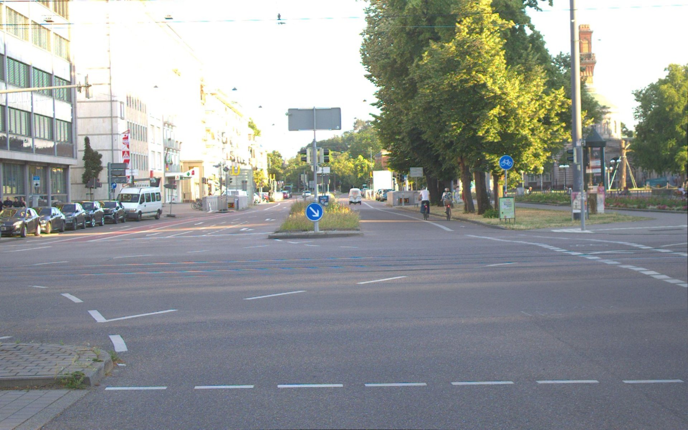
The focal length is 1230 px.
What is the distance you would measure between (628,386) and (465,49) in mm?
50583

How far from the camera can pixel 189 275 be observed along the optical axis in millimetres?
22978

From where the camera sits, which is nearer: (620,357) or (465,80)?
(620,357)

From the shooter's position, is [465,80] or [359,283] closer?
[359,283]

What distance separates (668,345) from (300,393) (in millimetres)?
4615

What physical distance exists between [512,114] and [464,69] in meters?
4.63

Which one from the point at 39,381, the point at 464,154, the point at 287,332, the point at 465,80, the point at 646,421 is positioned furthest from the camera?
the point at 464,154

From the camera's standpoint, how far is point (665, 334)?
13277 millimetres

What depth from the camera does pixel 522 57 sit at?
67685 millimetres

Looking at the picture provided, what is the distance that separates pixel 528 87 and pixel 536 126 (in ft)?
7.64

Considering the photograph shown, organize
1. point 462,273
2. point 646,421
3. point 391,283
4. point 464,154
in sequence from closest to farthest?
point 646,421 < point 391,283 < point 462,273 < point 464,154

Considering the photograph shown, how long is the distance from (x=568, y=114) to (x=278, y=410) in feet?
178

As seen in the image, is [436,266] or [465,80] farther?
[465,80]

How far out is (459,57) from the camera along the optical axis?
202 feet

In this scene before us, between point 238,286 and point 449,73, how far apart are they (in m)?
43.5

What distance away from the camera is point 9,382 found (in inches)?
388

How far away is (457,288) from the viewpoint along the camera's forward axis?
18.9m

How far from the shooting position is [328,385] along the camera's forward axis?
1020 cm

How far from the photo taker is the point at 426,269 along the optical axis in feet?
75.0

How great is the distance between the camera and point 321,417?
8643mm

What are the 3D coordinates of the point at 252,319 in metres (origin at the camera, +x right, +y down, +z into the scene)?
(-1.09, 1.33, 15.00)

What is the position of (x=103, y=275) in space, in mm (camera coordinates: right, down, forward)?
(-4501, 1223, 23196)

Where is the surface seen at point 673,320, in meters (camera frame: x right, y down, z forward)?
(3.95, 1.30, 14.61)
